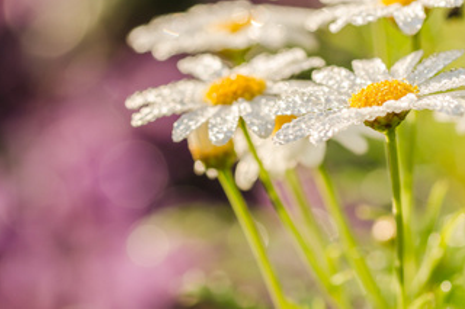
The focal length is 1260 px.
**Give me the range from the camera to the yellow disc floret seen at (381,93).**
22.4 centimetres

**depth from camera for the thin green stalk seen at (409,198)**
24.8 centimetres

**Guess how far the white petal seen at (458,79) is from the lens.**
22.1 centimetres

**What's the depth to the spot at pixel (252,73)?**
25.3 centimetres

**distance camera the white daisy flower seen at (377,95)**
22.4 centimetres

